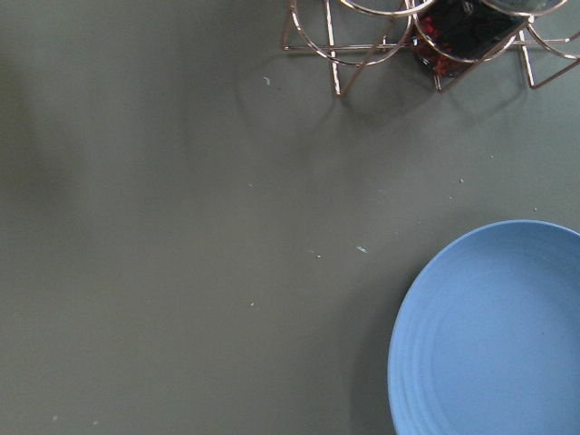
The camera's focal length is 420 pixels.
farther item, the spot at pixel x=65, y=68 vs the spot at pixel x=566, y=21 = The spot at pixel x=566, y=21
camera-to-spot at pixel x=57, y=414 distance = 287 millimetres
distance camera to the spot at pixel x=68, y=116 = 314 millimetres
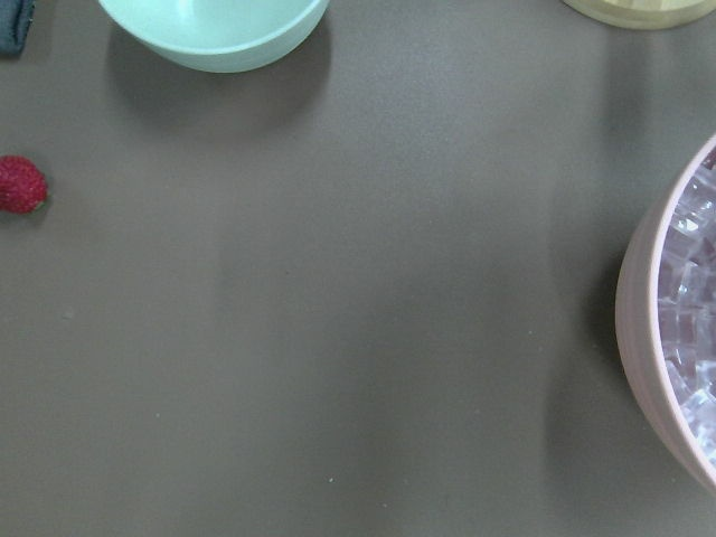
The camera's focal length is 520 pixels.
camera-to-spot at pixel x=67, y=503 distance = 276 millimetres
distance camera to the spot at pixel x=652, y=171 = 300 millimetres
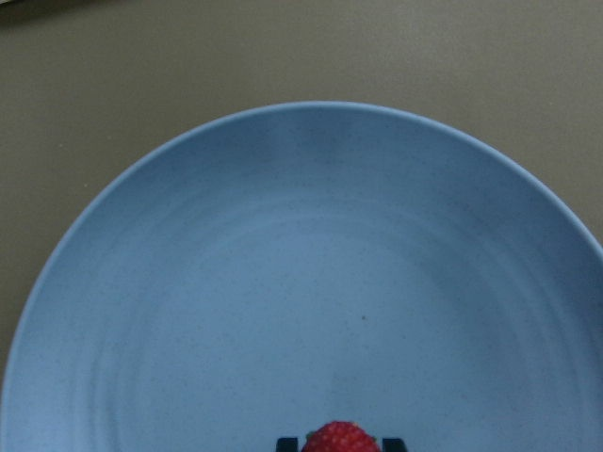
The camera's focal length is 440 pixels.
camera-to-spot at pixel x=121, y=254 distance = 172 millimetres
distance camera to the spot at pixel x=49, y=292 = 161 millimetres
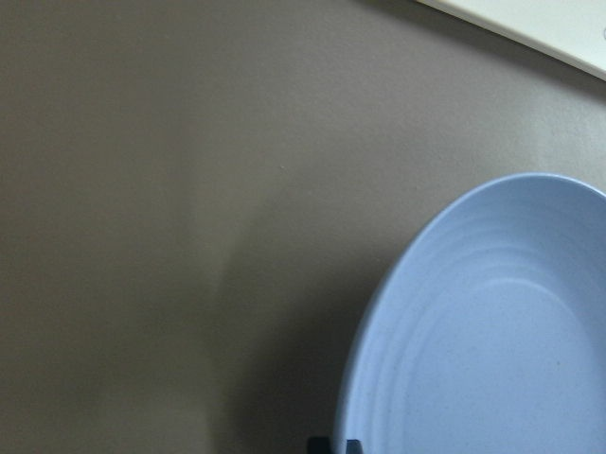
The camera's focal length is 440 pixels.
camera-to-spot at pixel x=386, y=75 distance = 221 millimetres
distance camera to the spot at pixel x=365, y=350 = 167 millimetres
